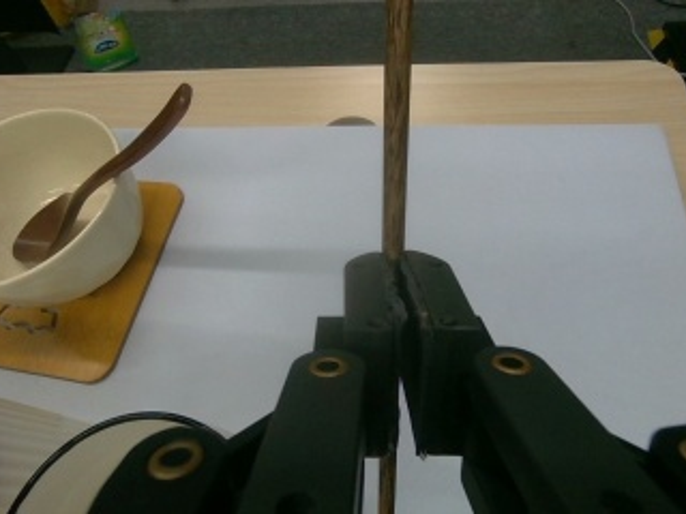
range to pixel (506, 133) = 31.6 cm.
point-to-point distance pixel (549, 26)–pixel (9, 146) = 144.5 cm.
pixel (549, 26) depth estimate = 132.9 cm.
Euclidean distance pixel (506, 133) to pixel (103, 249) = 26.1 cm.
measured depth of pixel (500, 491) = 6.5 cm.
